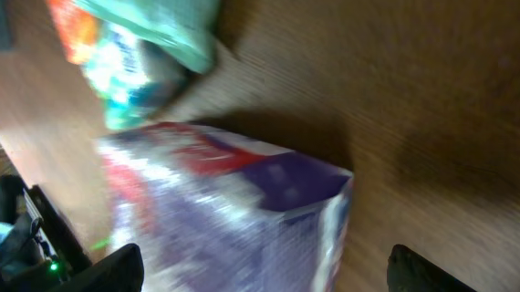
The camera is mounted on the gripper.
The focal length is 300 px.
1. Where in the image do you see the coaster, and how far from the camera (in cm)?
I can't find the coaster in this picture.
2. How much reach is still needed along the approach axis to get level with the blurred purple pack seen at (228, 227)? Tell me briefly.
0.7 cm or so.
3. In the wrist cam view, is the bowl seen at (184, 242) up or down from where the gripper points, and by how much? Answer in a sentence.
I can't answer that: there isn't a bowl in the photo.
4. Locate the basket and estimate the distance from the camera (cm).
I can't tell, because I don't see any basket.
